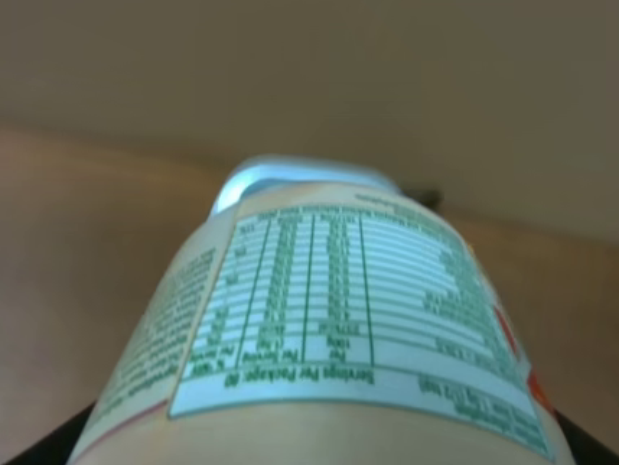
Point (x=511, y=72) and point (x=499, y=241): which one is nearer to the camera?
Answer: point (x=511, y=72)
Identify the one closer to the camera: point (x=163, y=208) or point (x=35, y=33).
Answer: point (x=35, y=33)
From the camera's viewpoint, is point (x=378, y=111) closer in than point (x=212, y=25)?
Answer: no
What's the camera's distance to point (x=29, y=402) (centimetres)? Roughly is fine.
Answer: 21cm
Straight-line distance, point (x=29, y=402) to point (x=378, y=111) (centimetres)? Roughly is fine.
Answer: 22cm
